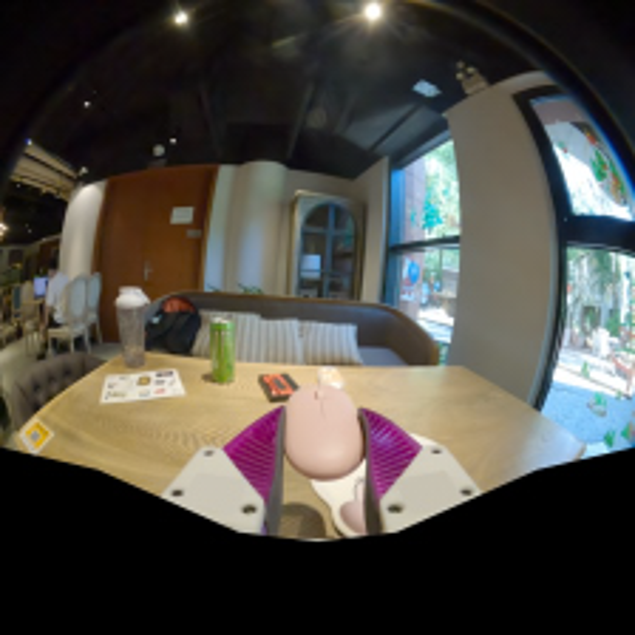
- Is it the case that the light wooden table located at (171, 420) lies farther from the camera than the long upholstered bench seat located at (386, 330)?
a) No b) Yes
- a
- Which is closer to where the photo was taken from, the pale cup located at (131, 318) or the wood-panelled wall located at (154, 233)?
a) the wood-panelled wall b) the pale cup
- b
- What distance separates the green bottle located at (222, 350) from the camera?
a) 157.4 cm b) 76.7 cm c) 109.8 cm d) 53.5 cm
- d
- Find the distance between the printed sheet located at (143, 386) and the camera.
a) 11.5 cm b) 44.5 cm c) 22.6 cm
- b
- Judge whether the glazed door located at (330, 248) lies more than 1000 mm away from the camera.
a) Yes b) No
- a
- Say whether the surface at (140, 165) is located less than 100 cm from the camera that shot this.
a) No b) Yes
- a
